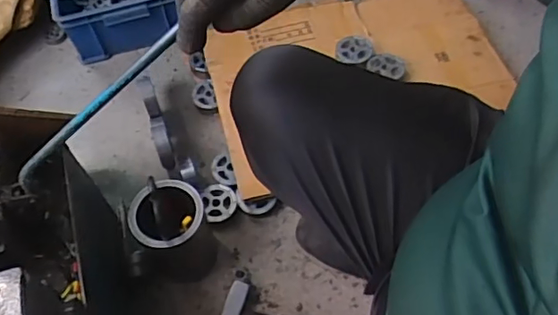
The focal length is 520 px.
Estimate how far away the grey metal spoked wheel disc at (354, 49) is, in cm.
110.9
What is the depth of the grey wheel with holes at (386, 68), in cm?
108.2
